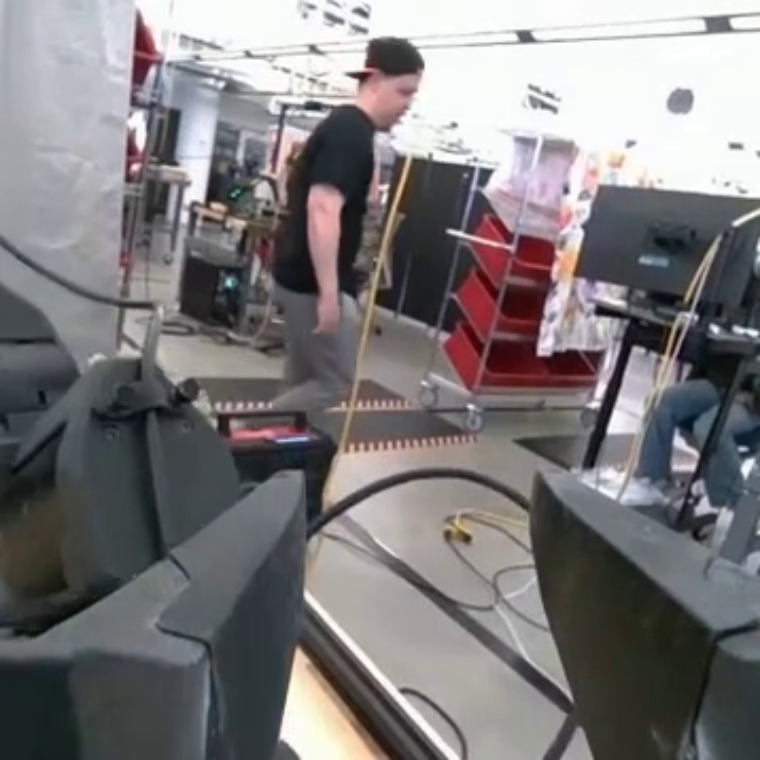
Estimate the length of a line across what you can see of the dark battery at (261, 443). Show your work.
Real size ≈ 39.7 cm
Opposite edges: (219, 420), (325, 478)
Apparent size = √((325 − 219)² + (478 − 420)²) = 121 px
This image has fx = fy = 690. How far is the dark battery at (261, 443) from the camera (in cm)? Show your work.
Distance = focal length × real size ÷ apparent size = 690 × 39.7 ÷ 121 = 226.4 cm
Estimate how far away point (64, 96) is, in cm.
204.2
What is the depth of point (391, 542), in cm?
260.9
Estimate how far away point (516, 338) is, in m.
4.104
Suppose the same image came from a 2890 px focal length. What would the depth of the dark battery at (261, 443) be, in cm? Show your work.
Distance = focal length × real size ÷ apparent size = 2890 × 39.7 ÷ 121 = 948.2 cm
